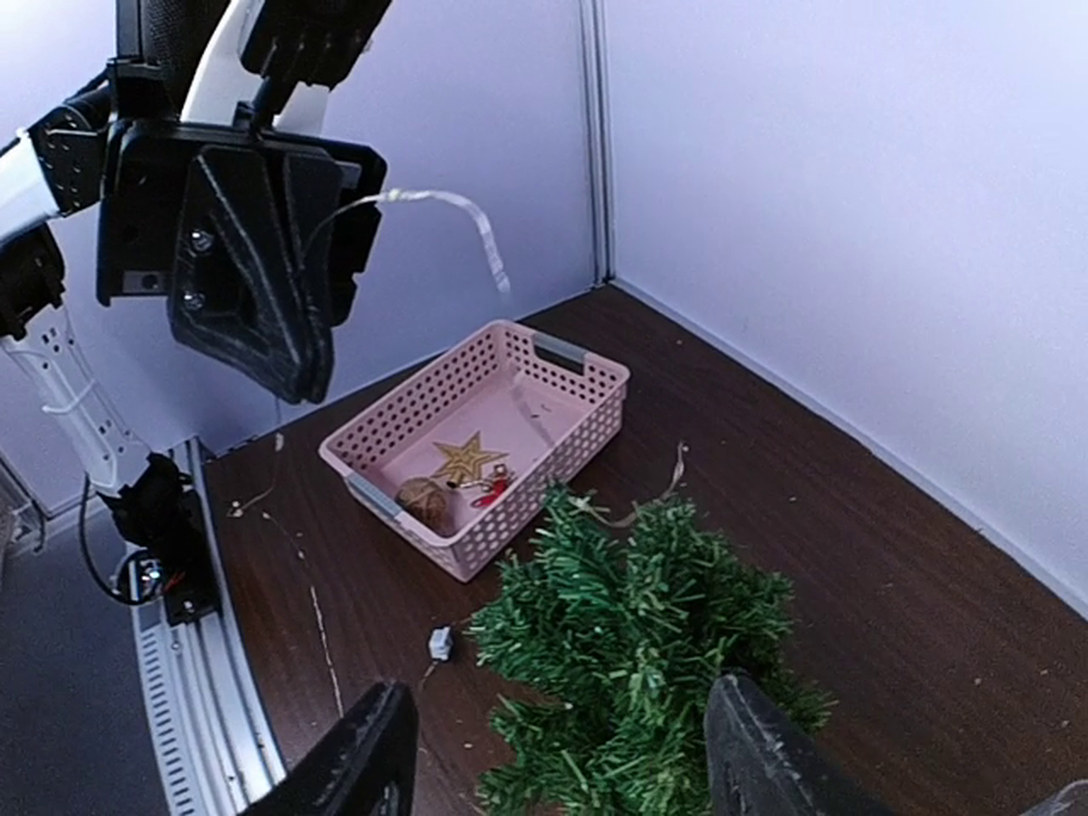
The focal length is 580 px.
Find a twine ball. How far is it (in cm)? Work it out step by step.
Position in the image: (420, 497)
Endpoints: (405, 483), (446, 516)
Apparent size = sqrt((446 - 405)**2 + (516 - 483)**2) = 53 px
Real size ~ 5.4 cm
Distance = focal length * real size / apparent size = 580 * 5.4 / 53 = 59.1 cm
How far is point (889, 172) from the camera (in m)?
0.494
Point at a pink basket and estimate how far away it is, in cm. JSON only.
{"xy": [541, 400], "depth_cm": 73.3}
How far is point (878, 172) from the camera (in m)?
0.507
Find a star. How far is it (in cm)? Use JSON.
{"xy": [466, 459], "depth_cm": 66.1}
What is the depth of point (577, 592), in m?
0.250
